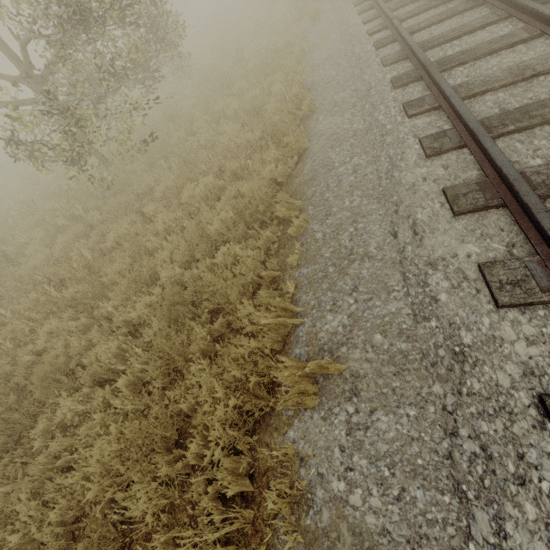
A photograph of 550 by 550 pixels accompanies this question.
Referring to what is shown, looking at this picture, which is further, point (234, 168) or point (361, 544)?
point (234, 168)

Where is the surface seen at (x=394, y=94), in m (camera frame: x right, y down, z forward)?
(1.95, -2.92, 4.46)

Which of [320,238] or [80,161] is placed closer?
[320,238]

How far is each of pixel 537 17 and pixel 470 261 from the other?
14.8 ft

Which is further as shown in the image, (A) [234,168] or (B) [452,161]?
(A) [234,168]

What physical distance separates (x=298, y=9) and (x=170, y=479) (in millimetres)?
16182

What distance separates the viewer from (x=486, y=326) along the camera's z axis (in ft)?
6.73

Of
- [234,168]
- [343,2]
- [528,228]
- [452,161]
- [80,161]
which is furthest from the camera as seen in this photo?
[343,2]

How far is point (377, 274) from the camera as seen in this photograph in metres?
2.83

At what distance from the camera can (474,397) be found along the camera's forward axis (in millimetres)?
1863

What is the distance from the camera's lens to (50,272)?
5.52m

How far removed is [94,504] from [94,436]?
2.26 ft

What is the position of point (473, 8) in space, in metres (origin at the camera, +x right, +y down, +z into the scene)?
(3.76, -5.07, 5.23)

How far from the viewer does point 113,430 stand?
2824 mm

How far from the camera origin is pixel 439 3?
19.4 feet

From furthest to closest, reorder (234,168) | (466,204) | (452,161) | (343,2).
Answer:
(343,2)
(234,168)
(452,161)
(466,204)

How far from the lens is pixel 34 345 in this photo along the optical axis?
16.2 ft

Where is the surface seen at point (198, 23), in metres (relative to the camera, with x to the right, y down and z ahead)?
(-6.00, -19.84, 21.70)

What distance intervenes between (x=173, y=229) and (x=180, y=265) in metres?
1.32

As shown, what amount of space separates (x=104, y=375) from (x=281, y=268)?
117 inches

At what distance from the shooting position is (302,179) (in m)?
4.61

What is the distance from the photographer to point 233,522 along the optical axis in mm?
2516

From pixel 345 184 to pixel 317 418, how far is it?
2991 mm
